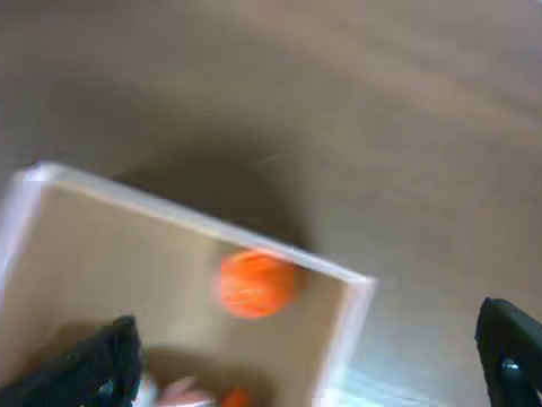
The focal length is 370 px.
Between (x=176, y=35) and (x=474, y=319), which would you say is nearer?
(x=176, y=35)

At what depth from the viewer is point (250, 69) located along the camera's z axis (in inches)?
11.91

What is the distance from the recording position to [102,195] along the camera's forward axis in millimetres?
286

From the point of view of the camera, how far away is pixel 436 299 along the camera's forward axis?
32.0 centimetres

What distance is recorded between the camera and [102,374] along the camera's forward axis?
8.0 centimetres

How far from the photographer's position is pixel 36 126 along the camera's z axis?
0.28m

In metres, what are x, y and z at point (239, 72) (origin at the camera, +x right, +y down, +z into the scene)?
(-0.025, -0.107, 0.301)

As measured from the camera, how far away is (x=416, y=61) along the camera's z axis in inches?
12.64

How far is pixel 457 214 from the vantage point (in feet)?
1.06

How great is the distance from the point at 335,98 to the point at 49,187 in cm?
23.7

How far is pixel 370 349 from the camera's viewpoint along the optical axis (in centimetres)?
31.2

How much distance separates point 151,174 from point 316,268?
15.3 centimetres

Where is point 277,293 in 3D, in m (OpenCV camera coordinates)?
(0.005, 0.067, 0.273)

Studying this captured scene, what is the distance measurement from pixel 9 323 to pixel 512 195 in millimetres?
433

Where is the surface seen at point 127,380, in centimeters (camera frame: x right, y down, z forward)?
(-3.4, 4.2, 8.9)

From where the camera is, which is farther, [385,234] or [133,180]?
[385,234]

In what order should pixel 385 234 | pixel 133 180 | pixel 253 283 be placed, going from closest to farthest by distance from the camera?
pixel 253 283, pixel 133 180, pixel 385 234

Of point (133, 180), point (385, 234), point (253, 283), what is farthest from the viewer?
point (385, 234)

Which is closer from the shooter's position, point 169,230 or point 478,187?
point 169,230

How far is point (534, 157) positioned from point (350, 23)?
216mm

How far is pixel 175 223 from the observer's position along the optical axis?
0.29 m

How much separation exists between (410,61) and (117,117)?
0.829ft

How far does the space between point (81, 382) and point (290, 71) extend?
28.1cm
